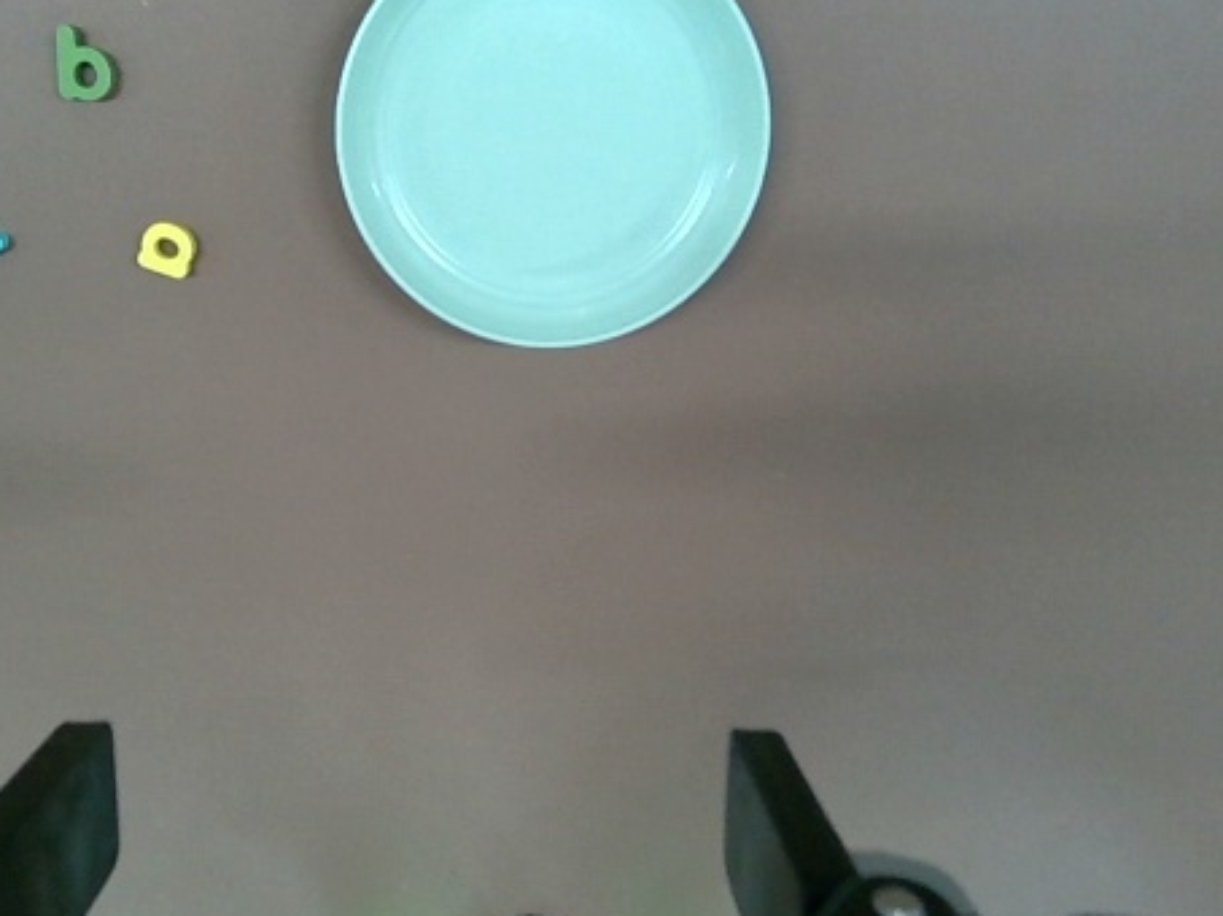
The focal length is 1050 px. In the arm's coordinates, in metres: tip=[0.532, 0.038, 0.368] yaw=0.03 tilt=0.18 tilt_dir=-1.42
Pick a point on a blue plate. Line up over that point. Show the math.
Blue plate: at (556, 87)
Going straight down, the gripper lands at: (452, 282)
Offset right in the picture: about 0.050 m
Offset up in the picture: about 0.091 m
Picture right, in the arm's axes = (cos(yaw), sin(yaw)) = (cos(0.03), sin(0.03)) = (1.000, 0.030)
Picture up, in the arm's axes = (-sin(yaw), cos(yaw)) = (-0.030, 1.000)
Move = offset right * picture right + offset up * picture up = 0.050 * (1.000, 0.030) + 0.091 * (-0.030, 1.000) = (0.047, 0.092) m
Target = tip + move = (0.532, 0.038) + (0.047, 0.092) = (0.579, 0.130) m
Distance to move = sqrt(0.047^2 + 0.092^2) = 0.103 m
Lined up before moving (within 0.02 m)? 0.103 >= 0.02, so no
